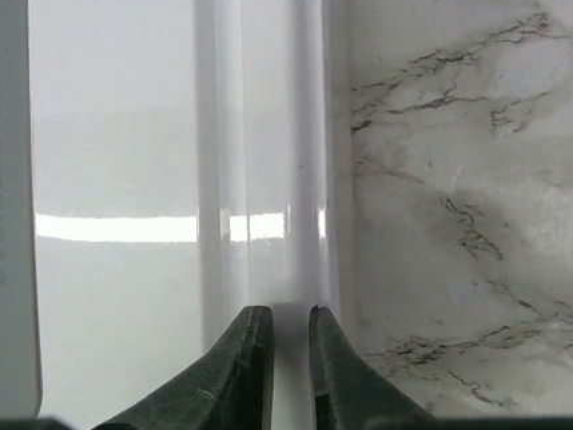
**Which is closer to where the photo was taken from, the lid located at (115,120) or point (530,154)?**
lid located at (115,120)

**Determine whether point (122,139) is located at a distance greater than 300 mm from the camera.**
no

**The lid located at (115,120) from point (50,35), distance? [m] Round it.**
0.03

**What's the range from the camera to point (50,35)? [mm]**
176

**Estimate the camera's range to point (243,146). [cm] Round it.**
15

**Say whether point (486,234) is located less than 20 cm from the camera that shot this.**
no

